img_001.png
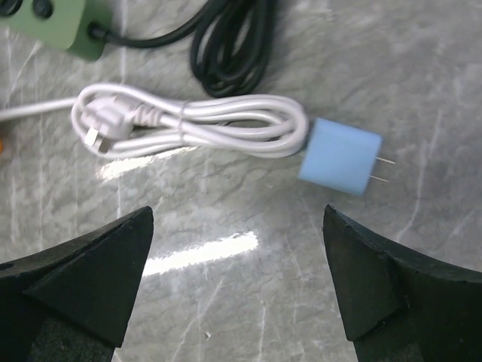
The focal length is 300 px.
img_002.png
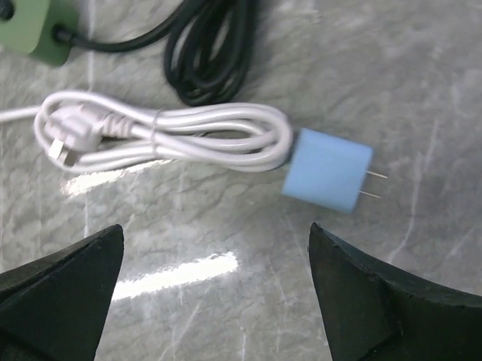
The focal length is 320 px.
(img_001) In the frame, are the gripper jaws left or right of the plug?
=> left
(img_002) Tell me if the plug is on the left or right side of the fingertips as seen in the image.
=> right
